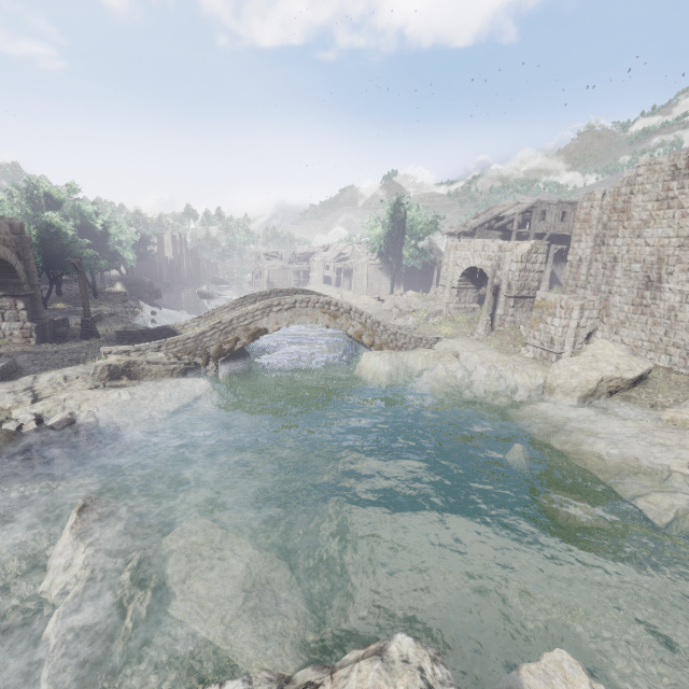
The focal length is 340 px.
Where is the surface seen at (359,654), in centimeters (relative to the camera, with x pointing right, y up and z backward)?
(17, -354, -394)

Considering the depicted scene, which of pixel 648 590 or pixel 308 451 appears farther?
pixel 308 451

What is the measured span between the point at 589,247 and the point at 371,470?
17600 mm

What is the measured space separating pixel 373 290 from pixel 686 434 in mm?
44044

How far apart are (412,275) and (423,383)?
39237 mm

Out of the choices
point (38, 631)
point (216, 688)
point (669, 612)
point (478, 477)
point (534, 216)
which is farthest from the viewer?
point (534, 216)

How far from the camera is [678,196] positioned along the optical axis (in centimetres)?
1572

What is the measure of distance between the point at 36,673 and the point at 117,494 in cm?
485

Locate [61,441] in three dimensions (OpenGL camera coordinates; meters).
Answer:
(-8.81, -3.04, -10.74)

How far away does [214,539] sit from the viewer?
27.8ft

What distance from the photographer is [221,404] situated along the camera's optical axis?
16000 mm

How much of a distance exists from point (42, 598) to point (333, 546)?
603cm

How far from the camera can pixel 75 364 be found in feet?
52.7

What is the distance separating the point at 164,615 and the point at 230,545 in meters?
1.76

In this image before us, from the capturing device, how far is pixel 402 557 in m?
8.75

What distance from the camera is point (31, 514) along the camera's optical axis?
8.34 metres

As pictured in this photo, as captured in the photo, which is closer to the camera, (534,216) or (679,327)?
(679,327)

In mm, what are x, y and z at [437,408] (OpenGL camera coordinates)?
(4502, -3097, -16656)

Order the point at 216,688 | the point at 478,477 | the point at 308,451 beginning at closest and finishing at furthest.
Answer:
the point at 216,688, the point at 478,477, the point at 308,451

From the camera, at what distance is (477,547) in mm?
9023

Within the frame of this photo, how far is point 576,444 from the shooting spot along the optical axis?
39.7ft

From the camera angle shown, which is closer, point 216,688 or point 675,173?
point 216,688

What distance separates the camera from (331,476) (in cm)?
1195
